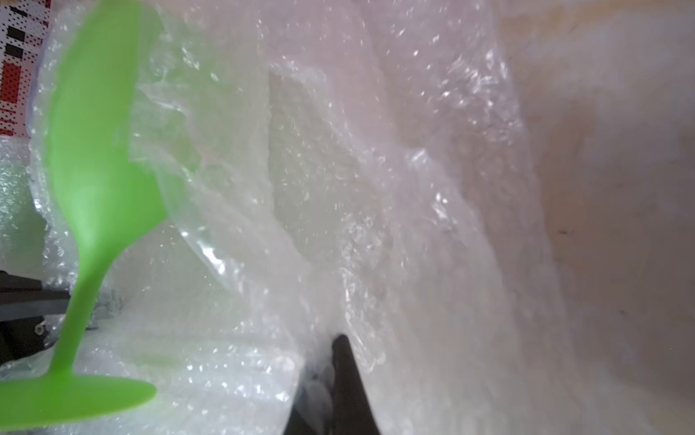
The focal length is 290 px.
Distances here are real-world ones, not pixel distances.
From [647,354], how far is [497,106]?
0.10 metres

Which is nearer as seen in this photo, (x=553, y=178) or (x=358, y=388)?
(x=358, y=388)

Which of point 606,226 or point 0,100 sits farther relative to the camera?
point 0,100

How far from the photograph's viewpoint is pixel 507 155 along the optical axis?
0.13m

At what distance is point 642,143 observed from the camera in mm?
116

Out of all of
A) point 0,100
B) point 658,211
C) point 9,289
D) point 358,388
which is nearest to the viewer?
point 358,388

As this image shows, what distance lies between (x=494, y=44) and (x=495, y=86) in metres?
0.02

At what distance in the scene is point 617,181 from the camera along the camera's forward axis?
0.389 ft

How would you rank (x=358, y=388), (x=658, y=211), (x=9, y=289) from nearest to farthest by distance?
(x=358, y=388), (x=658, y=211), (x=9, y=289)

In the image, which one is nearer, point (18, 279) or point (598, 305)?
point (598, 305)

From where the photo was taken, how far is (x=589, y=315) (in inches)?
4.80

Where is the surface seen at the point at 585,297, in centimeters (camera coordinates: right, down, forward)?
(9.3, 2.9, 12.2)

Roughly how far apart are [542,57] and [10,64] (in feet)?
2.71

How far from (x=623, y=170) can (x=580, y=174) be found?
0.043ft

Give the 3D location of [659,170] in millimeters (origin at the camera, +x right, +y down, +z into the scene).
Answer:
(115, -17, 114)

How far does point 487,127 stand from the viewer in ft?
0.44

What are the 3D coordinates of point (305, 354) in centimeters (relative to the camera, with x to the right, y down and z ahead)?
(-2.3, 6.8, 15.7)

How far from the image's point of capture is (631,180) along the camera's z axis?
0.12 metres

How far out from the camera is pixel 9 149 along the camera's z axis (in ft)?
0.93

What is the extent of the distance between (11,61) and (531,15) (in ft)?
2.69

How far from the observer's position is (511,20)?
13.3cm

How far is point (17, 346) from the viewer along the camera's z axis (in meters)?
0.17
